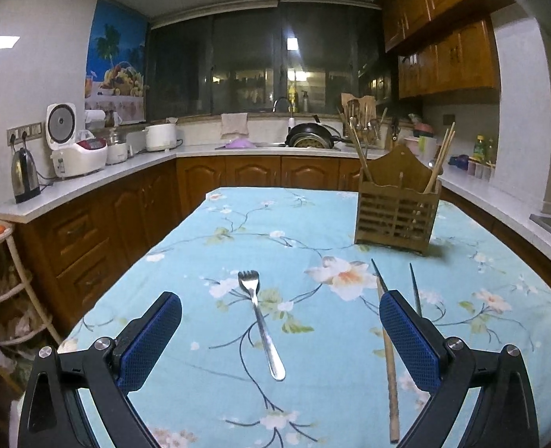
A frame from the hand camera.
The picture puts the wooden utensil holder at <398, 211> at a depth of 0.376 meters.
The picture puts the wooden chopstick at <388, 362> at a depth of 0.192 meters.
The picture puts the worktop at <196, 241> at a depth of 0.433 meters.
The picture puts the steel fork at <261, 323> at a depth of 0.253 meters.
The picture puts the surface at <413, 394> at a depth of 0.151 meters.
